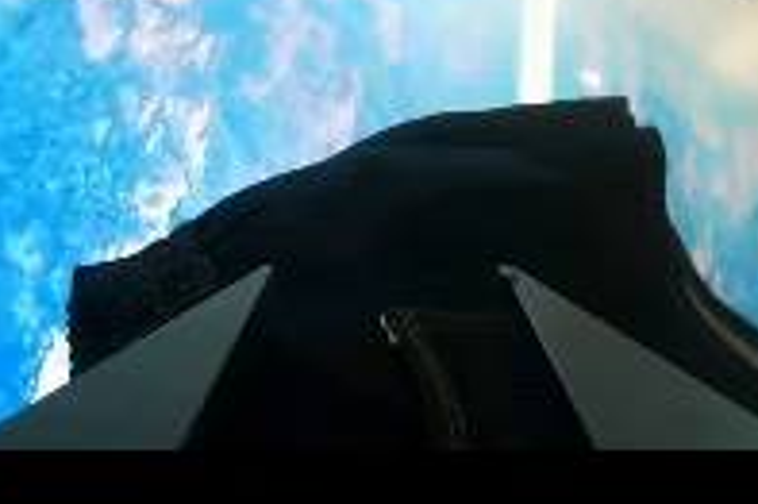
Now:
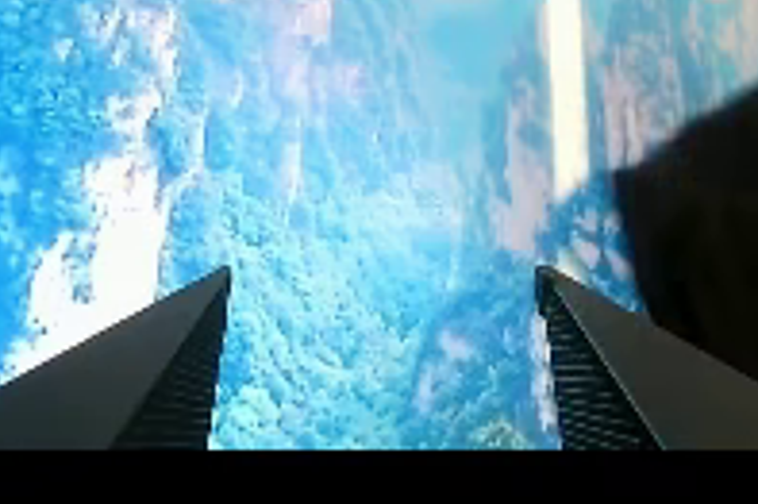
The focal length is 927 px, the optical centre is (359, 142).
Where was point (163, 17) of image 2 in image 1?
[199, 108]
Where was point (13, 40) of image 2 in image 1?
[55, 116]
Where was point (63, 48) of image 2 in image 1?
[102, 128]
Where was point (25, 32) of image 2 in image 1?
[67, 109]
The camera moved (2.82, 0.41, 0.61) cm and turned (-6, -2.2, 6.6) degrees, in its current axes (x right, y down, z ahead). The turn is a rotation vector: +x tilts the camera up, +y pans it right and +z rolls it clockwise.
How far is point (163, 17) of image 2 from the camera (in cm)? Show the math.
Match in image 1: (199, 108)
Lens distortion: small
Corrected for the turn = (199, 108) rotated by (6, 2.2, -6.6) degrees = (226, 27)
Parallax in x = 226 - 163 = 63 px
Pixels from centre = 226 - 359 = -133 px
Depth = (focal length * move right - pixels from centre * move ahead) / parallax = (927 * 2.82 - (-133) * 0.61) / 63 = (2614.14 - (-81.13)) / 63 = 2695.27 / 63 = 42.8 cm
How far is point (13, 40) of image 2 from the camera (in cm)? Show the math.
Match in image 1: (55, 116)
Lens distortion: small
Corrected for the turn = (55, 116) rotated by (6, 2.2, -6.6) degrees = (86, 52)
Parallax in x = 86 - 13 = 73 px
Pixels from centre = 86 - 359 = -273 px
Depth = (focal length * move right - pixels from centre * move ahead) / parallax = (927 * 2.82 - (-273) * 0.61) / 73 = (2614.14 - (-166.53)) / 73 = 2780.67 / 73 = 38.1 cm
